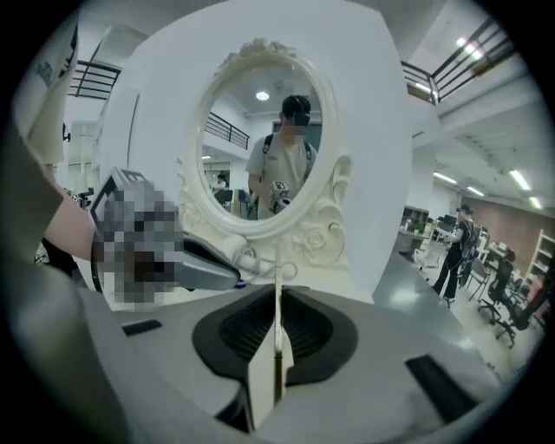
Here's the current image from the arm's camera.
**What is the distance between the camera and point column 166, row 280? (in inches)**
4.2 inches

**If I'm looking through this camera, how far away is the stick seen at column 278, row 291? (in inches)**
4.0 inches

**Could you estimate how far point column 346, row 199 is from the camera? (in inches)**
12.7 inches

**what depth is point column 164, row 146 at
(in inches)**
18.0 inches

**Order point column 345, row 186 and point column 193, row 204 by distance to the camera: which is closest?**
point column 345, row 186

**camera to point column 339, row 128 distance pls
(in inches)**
10.8 inches

